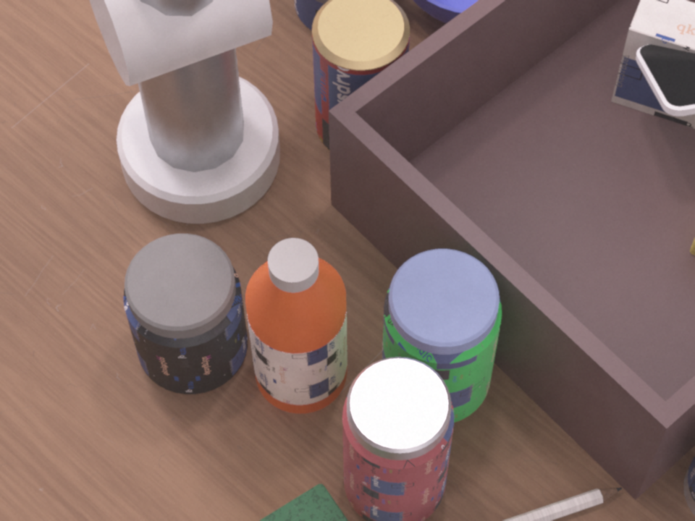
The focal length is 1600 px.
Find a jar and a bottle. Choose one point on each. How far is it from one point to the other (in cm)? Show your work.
Jar: pixel (186, 313), depth ~ 99.7 cm
Bottle: pixel (297, 328), depth ~ 97.0 cm
Gap across the image ~ 7.1 cm
Depth gap = 99.7 - 97.0 = 2.7 cm
Distance = sqrt(gap across the image**2 + depth gap**2) = sqrt(7.1**2 + 2.7**2) = 7.6 cm
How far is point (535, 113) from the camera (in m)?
1.18
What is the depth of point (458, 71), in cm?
111.4
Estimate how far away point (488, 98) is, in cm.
118.4
